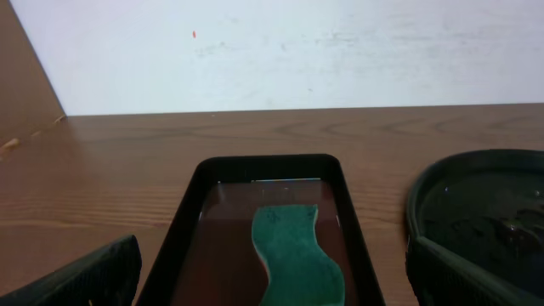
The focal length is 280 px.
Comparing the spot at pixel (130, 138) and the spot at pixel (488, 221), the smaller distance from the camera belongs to the spot at pixel (488, 221).
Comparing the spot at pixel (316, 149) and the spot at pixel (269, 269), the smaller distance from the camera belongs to the spot at pixel (269, 269).
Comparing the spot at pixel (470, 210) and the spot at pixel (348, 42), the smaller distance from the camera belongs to the spot at pixel (470, 210).
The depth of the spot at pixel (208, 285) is 26.1cm.
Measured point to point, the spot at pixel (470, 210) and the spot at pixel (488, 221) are 2.0cm apart.
